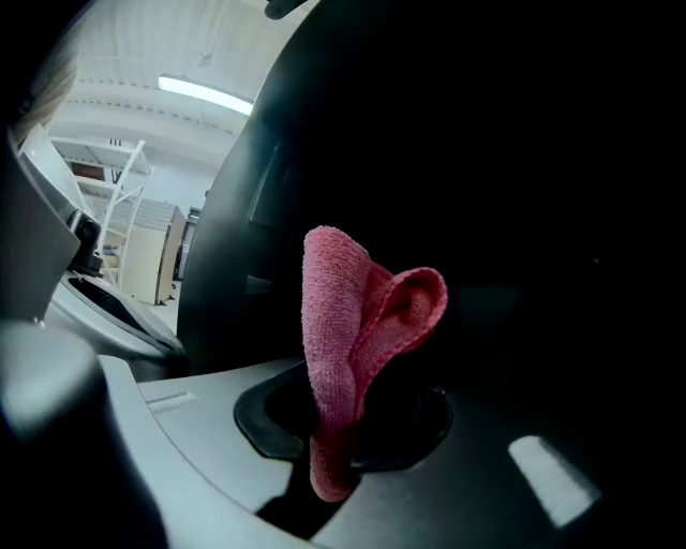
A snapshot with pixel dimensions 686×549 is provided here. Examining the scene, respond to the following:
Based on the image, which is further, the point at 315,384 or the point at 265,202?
the point at 265,202

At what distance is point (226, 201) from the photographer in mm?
113

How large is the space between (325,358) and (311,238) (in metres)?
0.053

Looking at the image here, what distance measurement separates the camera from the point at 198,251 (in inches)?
3.98

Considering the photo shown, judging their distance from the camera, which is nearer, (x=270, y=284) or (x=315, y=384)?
(x=315, y=384)

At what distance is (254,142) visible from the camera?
0.119 metres

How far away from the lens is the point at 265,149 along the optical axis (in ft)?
0.415

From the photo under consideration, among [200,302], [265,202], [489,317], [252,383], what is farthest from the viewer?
[489,317]

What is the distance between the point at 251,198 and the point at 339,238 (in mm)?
109

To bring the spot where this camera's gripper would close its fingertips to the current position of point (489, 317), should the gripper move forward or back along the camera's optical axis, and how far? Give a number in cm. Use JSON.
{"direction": "forward", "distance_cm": 7.9}

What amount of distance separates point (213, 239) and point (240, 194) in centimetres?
4.5

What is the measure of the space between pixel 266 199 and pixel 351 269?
11.6 cm

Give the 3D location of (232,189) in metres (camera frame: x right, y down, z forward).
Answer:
(-0.099, -0.068, 0.114)

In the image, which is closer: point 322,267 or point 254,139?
point 322,267

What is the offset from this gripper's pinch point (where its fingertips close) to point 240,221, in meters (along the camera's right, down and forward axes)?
(-0.084, -0.093, 0.014)

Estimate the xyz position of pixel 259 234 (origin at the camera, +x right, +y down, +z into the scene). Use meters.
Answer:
(-0.077, -0.030, 0.132)

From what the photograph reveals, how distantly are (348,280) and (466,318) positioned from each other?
240mm

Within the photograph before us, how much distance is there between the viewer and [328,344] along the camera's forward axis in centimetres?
6.2

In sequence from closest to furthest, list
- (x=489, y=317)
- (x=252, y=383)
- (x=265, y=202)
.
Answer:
(x=252, y=383)
(x=265, y=202)
(x=489, y=317)

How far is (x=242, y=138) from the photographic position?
0.370ft

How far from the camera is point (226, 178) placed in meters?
0.111

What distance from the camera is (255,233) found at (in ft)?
0.425

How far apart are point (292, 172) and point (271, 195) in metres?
0.035

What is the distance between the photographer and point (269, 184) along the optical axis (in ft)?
0.439

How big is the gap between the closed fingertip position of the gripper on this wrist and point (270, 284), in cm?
8.0

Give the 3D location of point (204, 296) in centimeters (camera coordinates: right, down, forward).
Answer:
(-11.3, 2.2, 10.3)
